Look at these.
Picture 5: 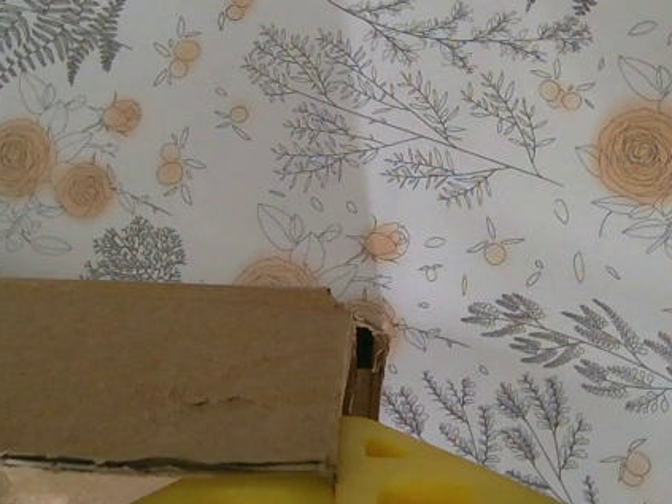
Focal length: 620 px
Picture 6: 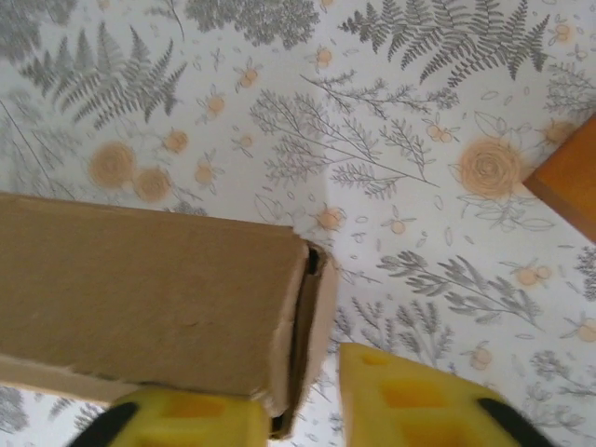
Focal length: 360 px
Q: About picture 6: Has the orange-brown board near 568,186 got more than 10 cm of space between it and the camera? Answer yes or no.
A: yes
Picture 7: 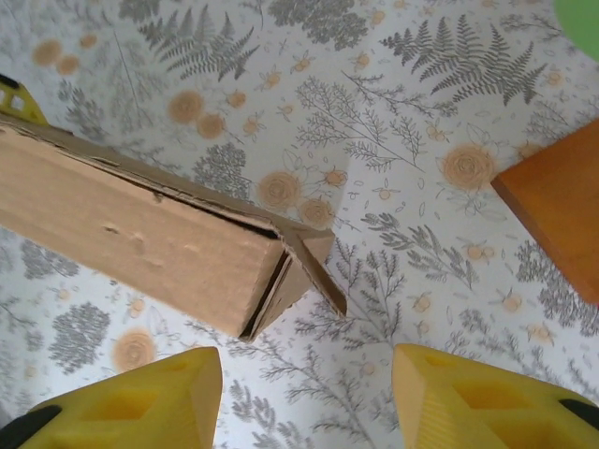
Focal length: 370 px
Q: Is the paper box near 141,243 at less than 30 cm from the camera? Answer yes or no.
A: yes
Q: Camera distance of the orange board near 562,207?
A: The camera's distance to the orange board near 562,207 comes out to 28.7 cm.
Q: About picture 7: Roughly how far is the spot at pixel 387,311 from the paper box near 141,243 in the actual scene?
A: Measured in 3D, the distance from the spot at pixel 387,311 to the paper box near 141,243 is 20.6 cm.
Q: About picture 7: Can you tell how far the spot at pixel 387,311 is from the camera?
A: The camera is separated from the spot at pixel 387,311 by 30.0 cm.
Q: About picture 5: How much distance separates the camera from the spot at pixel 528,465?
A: The camera is separated from the spot at pixel 528,465 by 25.6 cm.
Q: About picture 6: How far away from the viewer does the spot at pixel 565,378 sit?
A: The spot at pixel 565,378 lies at roughly 22.5 cm from the camera.
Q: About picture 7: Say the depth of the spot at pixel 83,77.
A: Along the camera's viewing axis, the spot at pixel 83,77 is 42.7 cm out.
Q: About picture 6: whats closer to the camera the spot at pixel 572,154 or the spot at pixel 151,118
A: Of the spot at pixel 572,154 and the spot at pixel 151,118, the one in front from the camera's view is the spot at pixel 572,154.
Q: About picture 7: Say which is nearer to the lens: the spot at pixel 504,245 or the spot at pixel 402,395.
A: When the spot at pixel 504,245 and the spot at pixel 402,395 are compared by distance to the camera, the closer is the spot at pixel 402,395.
